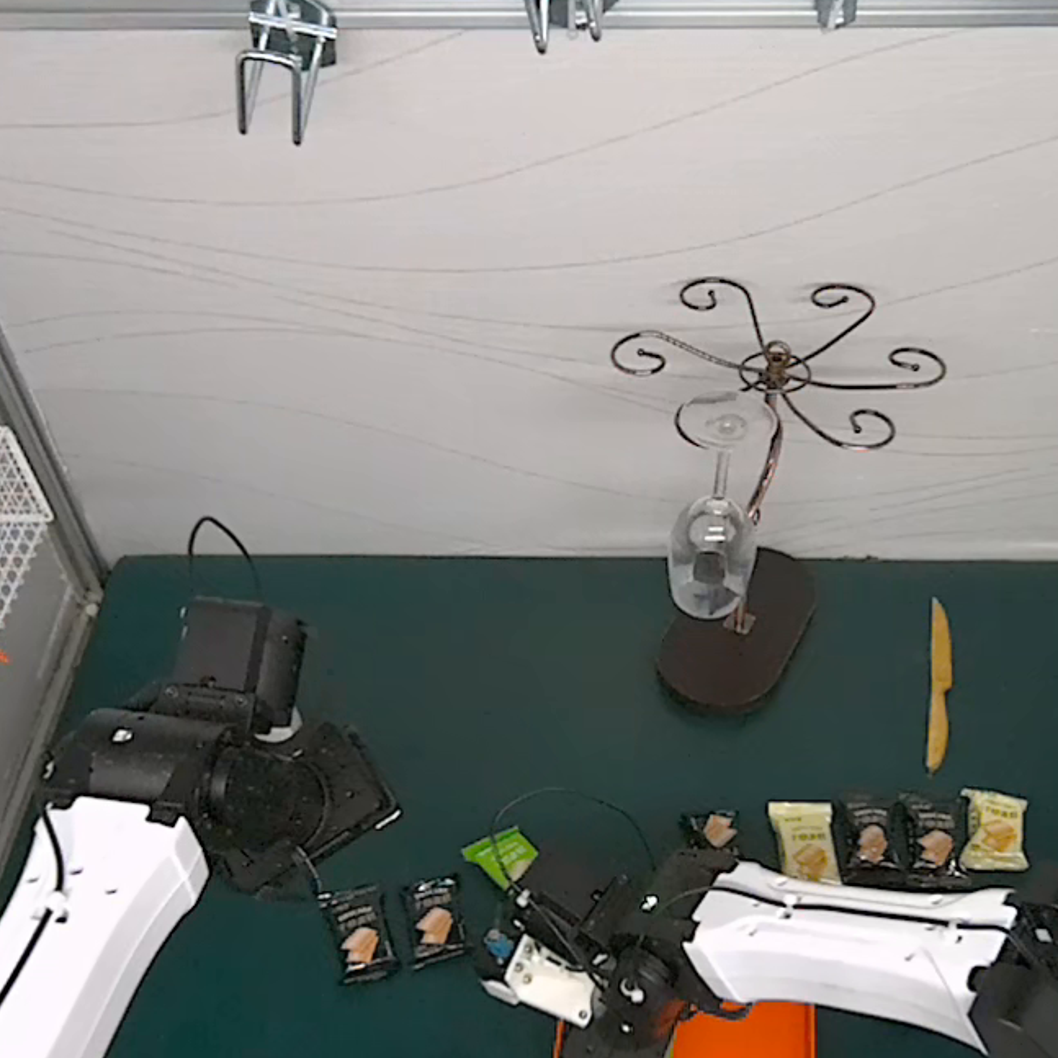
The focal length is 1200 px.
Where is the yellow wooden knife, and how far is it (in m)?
(941, 654), 1.165 m
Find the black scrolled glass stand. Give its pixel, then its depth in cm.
(731, 664), 115.5 cm
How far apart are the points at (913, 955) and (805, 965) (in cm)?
6.2
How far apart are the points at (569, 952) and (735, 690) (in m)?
0.444
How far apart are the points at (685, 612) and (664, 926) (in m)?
0.378
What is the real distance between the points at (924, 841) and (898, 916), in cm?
45.6
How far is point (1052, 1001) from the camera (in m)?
0.508
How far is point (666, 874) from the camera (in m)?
0.697
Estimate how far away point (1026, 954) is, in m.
0.548
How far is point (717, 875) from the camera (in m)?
0.668
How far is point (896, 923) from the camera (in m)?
0.575
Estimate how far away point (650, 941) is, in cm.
65.3
